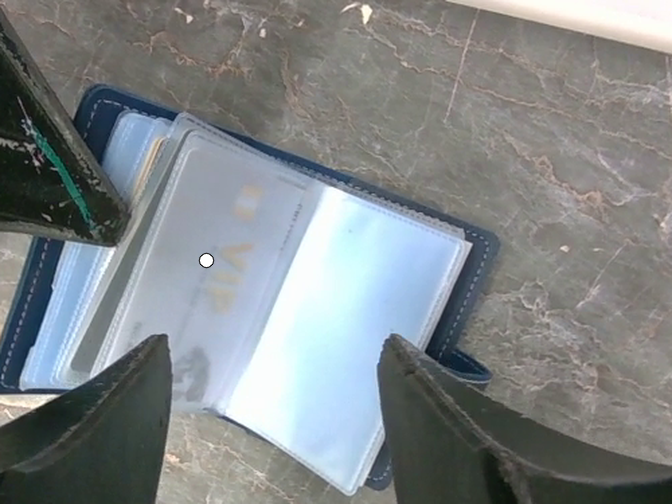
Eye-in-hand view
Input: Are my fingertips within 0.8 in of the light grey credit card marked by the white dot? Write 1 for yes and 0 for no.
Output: 0
